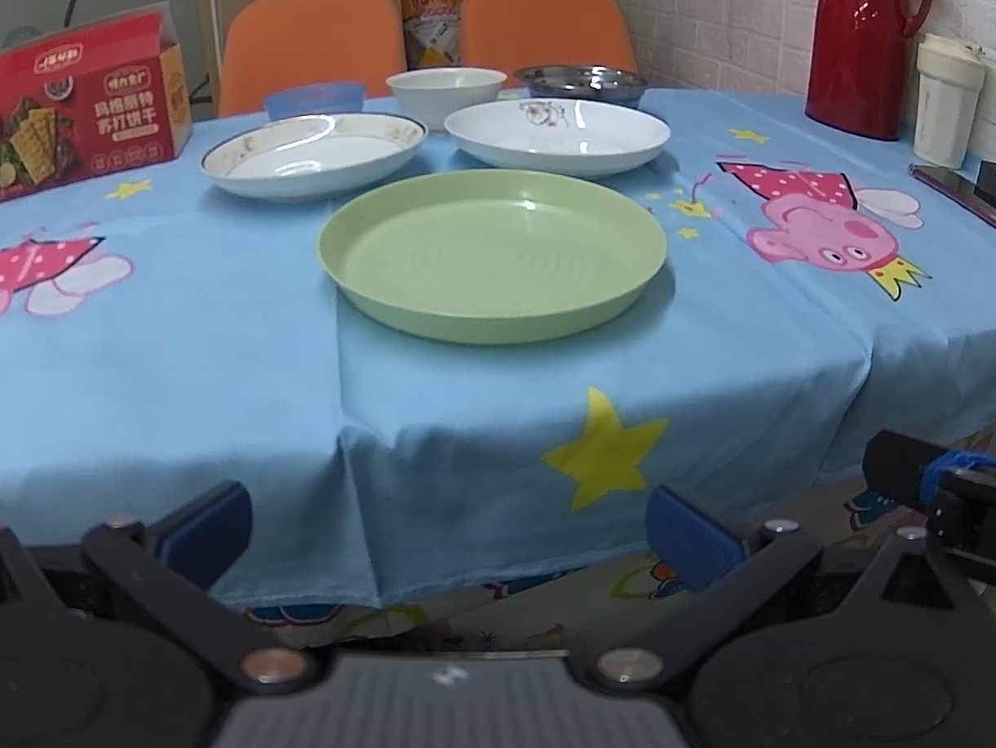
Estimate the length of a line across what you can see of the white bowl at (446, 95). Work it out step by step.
Physical span ≈ 9.3 cm
Edge pixels: (397, 101), (497, 97)
Apparent span = √((497 - 397)² + (101 - 97)²) = 100 px
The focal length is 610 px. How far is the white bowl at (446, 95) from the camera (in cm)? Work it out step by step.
Depth = focal length · physical span / apparent span = 610 · 9.3 / 100 = 56.7 cm
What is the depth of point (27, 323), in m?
0.287
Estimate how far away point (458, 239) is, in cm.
34.7
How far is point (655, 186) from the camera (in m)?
0.421
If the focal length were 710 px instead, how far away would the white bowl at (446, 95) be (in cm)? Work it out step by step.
Depth = focal length · physical span / apparent span = 710 · 9.3 / 100 = 66.0 cm
